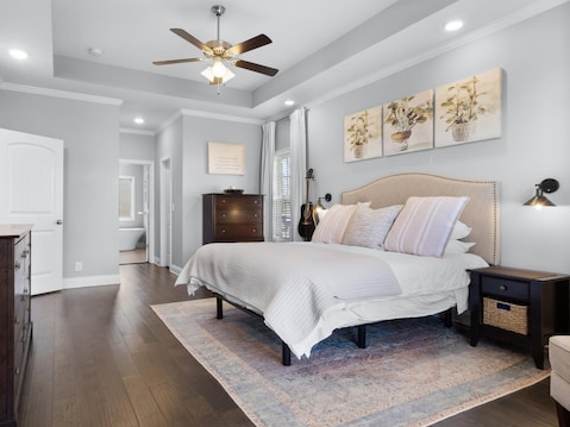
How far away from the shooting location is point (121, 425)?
5.93ft

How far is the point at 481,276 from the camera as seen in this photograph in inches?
115

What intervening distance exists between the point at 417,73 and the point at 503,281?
223 centimetres

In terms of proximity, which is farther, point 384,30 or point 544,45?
point 384,30

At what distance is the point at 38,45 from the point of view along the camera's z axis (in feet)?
11.1

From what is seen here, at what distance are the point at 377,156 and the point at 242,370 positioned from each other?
111 inches

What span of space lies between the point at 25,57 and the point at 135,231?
6.33 m

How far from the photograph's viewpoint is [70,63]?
4.35 m

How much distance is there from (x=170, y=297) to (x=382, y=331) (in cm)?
246

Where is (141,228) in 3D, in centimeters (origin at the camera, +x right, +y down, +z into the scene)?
(-384, 41, 971)

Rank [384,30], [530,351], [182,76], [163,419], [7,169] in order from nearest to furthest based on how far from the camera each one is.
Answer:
[163,419] → [530,351] → [384,30] → [7,169] → [182,76]

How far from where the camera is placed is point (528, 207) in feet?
9.97

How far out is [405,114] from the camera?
3.97 m

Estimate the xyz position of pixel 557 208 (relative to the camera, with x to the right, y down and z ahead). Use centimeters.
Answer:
(200, -4, 285)

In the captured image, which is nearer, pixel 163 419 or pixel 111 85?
pixel 163 419

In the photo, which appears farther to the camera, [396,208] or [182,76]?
[182,76]

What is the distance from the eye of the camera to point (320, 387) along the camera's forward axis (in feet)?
7.38

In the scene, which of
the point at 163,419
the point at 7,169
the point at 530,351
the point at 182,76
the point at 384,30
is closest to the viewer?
the point at 163,419

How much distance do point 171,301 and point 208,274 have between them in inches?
43.8

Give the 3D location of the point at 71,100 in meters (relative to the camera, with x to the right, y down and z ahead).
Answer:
(-2.90, -1.54, 4.86)

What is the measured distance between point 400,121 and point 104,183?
401cm

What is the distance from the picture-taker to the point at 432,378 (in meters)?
2.39

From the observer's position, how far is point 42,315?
11.8 ft
